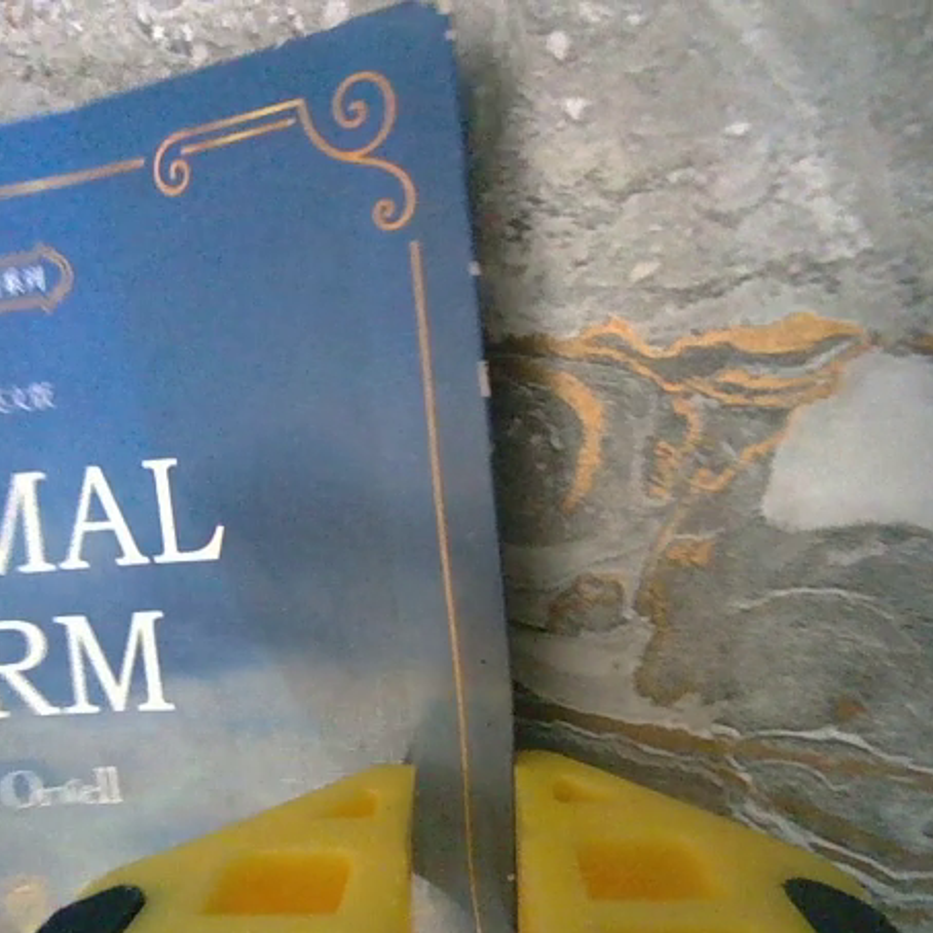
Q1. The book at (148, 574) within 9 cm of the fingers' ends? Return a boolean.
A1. True

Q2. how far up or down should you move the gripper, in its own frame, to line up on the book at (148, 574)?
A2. Up by 2.1 cm

